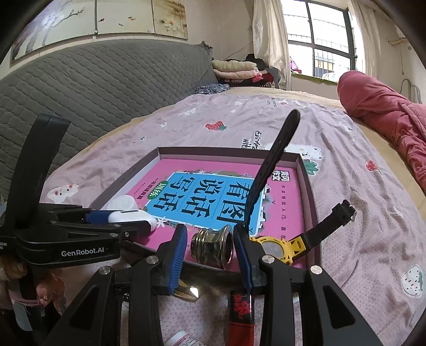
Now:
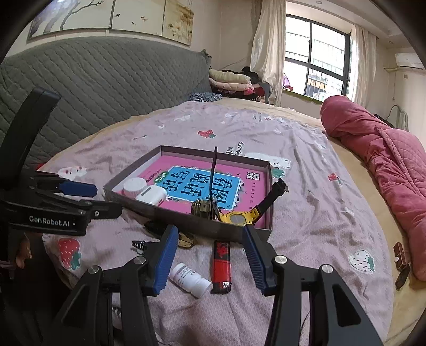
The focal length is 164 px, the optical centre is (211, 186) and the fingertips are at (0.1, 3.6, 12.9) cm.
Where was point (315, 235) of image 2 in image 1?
[366, 255]
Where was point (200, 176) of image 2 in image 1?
[208, 184]
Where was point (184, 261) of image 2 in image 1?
[186, 325]
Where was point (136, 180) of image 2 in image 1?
[122, 200]
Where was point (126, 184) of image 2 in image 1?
[111, 207]
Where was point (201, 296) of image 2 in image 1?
out of view
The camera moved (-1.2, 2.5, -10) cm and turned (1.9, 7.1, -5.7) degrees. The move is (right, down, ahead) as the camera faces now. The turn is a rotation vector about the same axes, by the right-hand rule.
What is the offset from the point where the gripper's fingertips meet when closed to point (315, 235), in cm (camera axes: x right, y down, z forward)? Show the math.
Same point in image 1: (366, 255)
Lens distortion: too large to triangulate
Estimated depth ≈ 24.5 cm
Right of the camera ≈ 19.1 cm
Down from the camera ≈ 9.1 cm
From the fingertips = (right, down, depth) − fingertips = (19.1, 9.1, 24.5) − (0.1, 3.6, 12.9) = (19.0, 5.5, 11.6) cm
Between the fingers? no
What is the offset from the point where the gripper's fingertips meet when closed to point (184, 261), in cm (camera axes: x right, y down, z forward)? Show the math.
Same point in image 1: (186, 325)
Lens distortion: too large to triangulate
Estimated depth ≈ 21.1 cm
Right of the camera ≈ -3.9 cm
Down from the camera ≈ 10.6 cm
From the fingertips = (right, down, depth) − fingertips = (-3.9, 10.6, 21.1) − (0.1, 3.6, 12.9) = (-4.0, 7.0, 8.2) cm
Between the fingers? no
